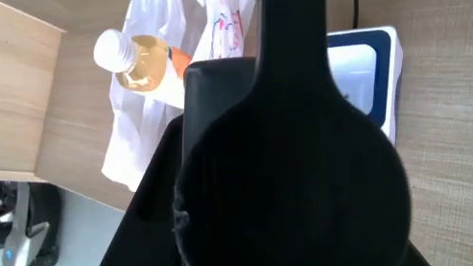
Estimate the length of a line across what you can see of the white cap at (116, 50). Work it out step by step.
Real size ≈ 3.8 cm
Endpoints: (107, 69), (124, 35)
Size in pixels = √((124 − 107)² + (69 − 35)²) = 38 px
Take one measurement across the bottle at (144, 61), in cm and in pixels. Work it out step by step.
Real size ≈ 6.1 cm
Endpoints: (134, 90), (153, 37)
Size in pixels = √((153 − 134)² + (90 − 37)²) = 56 px
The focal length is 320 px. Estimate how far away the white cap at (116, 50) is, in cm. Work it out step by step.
Distance from the camera = focal length × real size / size in pixels = 320 × 3.8 / 38 = 32.0 cm
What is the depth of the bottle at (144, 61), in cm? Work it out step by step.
Distance from the camera = focal length × real size / size in pixels = 320 × 6.1 / 56 = 34.9 cm
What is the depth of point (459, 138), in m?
0.30
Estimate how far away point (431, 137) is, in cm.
30.8
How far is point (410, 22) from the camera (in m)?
0.34
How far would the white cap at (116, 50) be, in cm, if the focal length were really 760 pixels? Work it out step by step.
Distance from the camera = focal length × real size / size in pixels = 760 × 3.8 / 38 = 76.0 cm
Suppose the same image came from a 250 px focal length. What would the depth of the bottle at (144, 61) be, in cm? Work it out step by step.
Distance from the camera = focal length × real size / size in pixels = 250 × 6.1 / 56 = 27.2 cm
